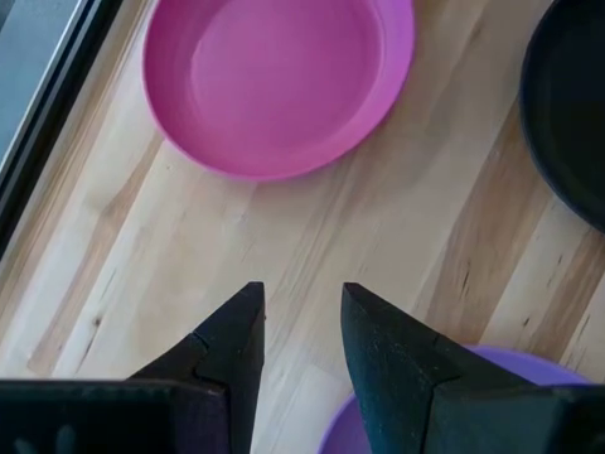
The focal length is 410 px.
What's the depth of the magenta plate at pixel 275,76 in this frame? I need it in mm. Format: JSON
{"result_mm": 305}
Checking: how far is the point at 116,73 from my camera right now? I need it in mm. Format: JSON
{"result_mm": 333}
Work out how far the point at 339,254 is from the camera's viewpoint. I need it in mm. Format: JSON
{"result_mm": 287}
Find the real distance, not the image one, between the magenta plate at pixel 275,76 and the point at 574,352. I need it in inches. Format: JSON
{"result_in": 10.5}
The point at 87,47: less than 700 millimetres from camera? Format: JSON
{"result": true}
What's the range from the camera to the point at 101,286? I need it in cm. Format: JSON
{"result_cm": 31.5}
